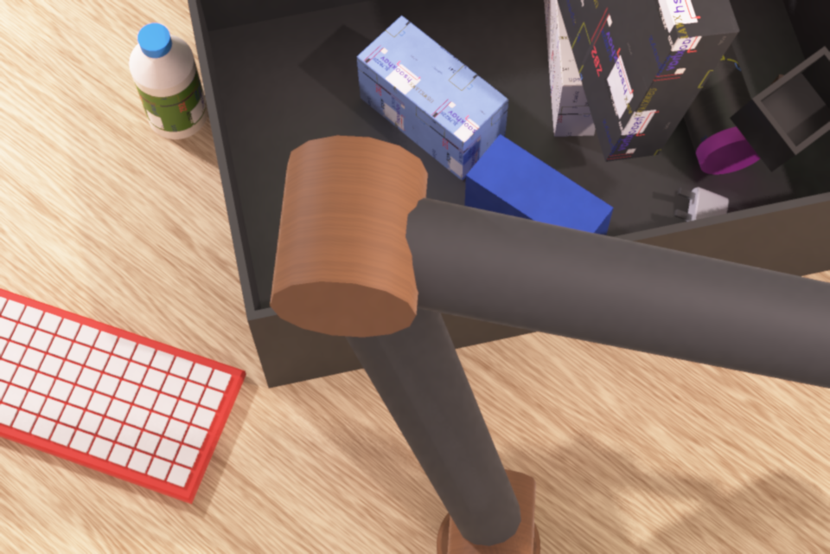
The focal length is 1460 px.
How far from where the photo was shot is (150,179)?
4.713 feet

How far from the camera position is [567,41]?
1.38 m

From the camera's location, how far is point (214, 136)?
4.139 feet

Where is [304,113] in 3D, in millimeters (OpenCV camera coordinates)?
(-110, -163, 1461)

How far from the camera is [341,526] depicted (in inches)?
51.10

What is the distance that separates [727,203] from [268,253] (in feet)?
1.45

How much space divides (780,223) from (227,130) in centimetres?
54.8

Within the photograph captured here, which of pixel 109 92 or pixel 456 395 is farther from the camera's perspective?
pixel 109 92

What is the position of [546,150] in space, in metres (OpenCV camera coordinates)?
(0.130, -0.125, 1.442)

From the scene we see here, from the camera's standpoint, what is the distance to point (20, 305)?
136.7cm

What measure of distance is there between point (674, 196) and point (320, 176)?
80.2 centimetres

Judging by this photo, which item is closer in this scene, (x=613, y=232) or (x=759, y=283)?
(x=759, y=283)

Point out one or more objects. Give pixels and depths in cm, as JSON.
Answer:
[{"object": "bottle", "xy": [168, 83], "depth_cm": 136.3}, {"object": "tray", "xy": [788, 112], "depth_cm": 134.1}]

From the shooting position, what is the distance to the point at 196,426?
1321 millimetres

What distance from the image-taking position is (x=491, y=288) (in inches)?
26.99

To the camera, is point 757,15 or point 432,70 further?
point 757,15

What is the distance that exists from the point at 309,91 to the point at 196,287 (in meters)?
0.24

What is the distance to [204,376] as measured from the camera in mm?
1337
